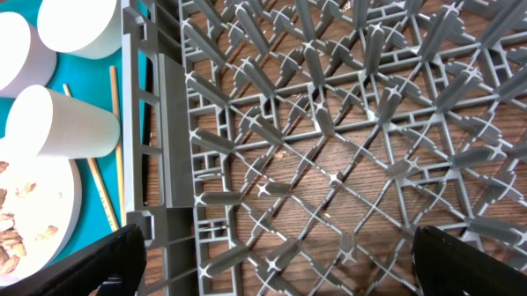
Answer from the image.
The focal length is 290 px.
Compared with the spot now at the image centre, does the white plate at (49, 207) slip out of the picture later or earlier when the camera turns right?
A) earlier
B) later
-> A)
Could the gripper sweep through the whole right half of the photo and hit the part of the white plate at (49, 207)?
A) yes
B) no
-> B)
